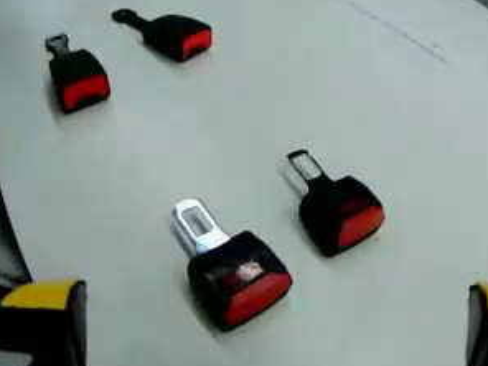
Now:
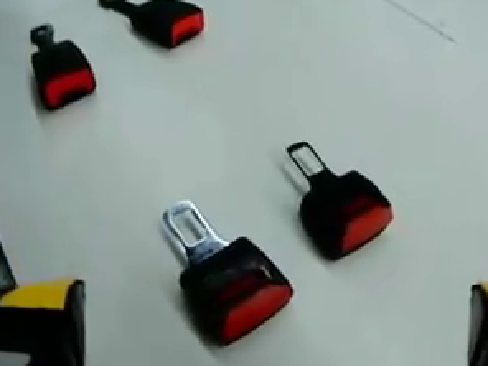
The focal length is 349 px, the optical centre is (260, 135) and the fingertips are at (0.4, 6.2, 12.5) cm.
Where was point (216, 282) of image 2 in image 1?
[221, 272]
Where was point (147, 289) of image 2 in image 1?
[154, 280]
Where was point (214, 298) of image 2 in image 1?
[219, 287]
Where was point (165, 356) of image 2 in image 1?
[169, 345]
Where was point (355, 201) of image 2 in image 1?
[350, 203]
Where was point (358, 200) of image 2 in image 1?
[353, 201]
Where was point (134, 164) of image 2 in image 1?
[145, 165]
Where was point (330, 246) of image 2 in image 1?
[327, 244]
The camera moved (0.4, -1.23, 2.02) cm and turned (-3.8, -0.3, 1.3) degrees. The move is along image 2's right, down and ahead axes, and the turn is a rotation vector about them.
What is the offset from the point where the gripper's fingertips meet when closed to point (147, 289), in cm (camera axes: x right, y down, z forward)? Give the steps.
Same point in image 1: (154, 280)
Lens distortion: too large to triangulate
Depth by eye ~ 18.2 cm
Right of the camera ~ -6.6 cm
Down from the camera ~ 9.0 cm
From the fingertips = (right, down, depth) - fingertips = (-6.6, 9.0, 18.2) - (0.4, 6.2, 12.5) = (-7.0, 2.8, 5.7) cm
Between the fingers? no
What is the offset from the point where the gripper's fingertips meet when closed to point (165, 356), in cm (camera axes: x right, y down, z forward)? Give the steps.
Same point in image 1: (169, 345)
Lens distortion: too large to triangulate
Depth by eye ~ 15.7 cm
Right of the camera ~ -5.1 cm
Down from the camera ~ 12.1 cm
From the fingertips = (right, down, depth) - fingertips = (-5.1, 12.1, 15.7) - (0.4, 6.2, 12.5) = (-5.5, 5.9, 3.2) cm
Between the fingers? no
